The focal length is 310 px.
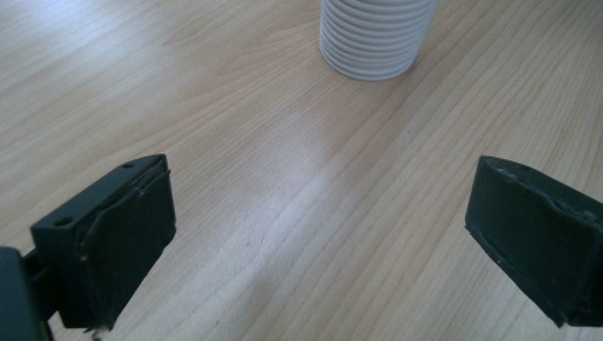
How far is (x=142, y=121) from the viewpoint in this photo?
0.202 m

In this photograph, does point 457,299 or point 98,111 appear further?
point 98,111

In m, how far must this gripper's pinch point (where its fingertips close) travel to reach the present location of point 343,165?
0.074

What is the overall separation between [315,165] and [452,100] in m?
0.106

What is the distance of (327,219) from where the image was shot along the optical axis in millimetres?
170

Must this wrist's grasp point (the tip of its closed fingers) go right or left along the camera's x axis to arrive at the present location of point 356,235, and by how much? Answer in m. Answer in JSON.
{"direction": "right", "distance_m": 0.020}

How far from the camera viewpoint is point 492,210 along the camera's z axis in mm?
85

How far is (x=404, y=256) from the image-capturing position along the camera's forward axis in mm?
160

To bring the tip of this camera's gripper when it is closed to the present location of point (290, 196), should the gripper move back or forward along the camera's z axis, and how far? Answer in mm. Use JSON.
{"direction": "forward", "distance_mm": 63}

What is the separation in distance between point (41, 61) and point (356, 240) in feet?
0.854

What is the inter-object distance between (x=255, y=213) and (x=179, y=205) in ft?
0.143

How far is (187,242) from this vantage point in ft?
0.542

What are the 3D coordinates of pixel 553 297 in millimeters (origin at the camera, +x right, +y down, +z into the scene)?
(56, 28, 68)

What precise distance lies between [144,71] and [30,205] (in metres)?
0.111

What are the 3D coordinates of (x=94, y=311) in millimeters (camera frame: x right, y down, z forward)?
(-43, 29, 63)

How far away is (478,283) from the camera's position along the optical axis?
15.4cm

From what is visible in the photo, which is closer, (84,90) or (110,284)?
(110,284)

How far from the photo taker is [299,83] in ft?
0.708

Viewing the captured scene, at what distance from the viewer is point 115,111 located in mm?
207

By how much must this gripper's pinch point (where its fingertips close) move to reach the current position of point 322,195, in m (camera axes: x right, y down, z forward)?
(0.002, 0.007, 0.063)

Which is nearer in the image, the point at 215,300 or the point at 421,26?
the point at 215,300

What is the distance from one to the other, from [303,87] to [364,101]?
1.69 inches

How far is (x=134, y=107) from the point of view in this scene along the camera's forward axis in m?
0.208

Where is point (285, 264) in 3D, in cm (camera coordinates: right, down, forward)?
(-0.9, 4.9, 15.9)

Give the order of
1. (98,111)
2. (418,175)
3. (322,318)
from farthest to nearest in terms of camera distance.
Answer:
(98,111) > (418,175) > (322,318)

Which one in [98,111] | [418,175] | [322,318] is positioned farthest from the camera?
[98,111]

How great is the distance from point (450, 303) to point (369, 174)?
0.078 metres
